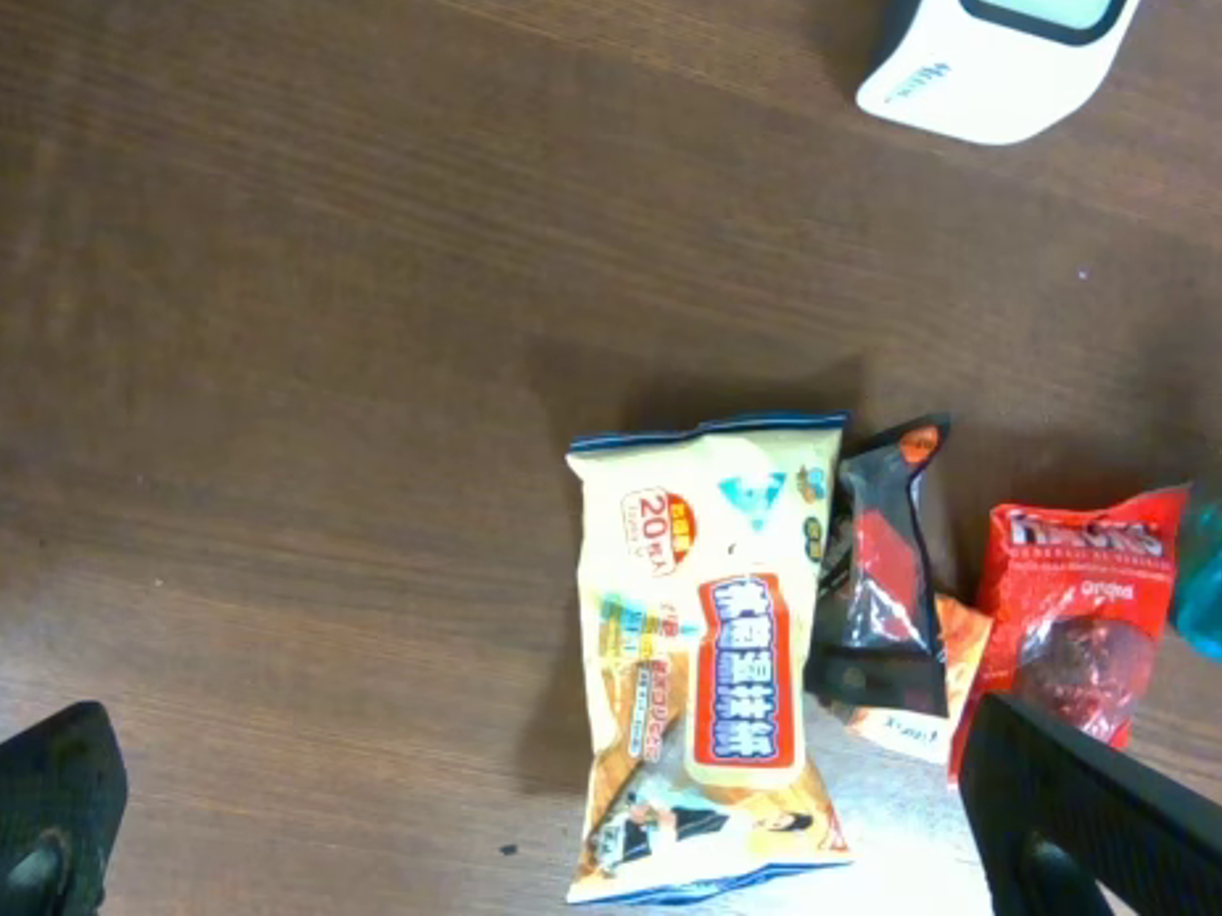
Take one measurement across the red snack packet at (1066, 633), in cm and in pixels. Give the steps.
True size: about 7.7 cm
Edge pixels: (993, 621), (1154, 649)
Size in the image = sqrt((1154 - 993)^2 + (649 - 621)^2) = 163 px
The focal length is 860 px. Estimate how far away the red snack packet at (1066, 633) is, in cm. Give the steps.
Distance from the camera = focal length * true size / size in the image = 860 * 7.7 / 163 = 40.6 cm
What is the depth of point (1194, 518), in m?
0.448
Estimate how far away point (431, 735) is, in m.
0.402
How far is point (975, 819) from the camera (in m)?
0.091
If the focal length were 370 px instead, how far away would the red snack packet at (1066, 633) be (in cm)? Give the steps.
Distance from the camera = focal length * true size / size in the image = 370 * 7.7 / 163 = 17.5 cm
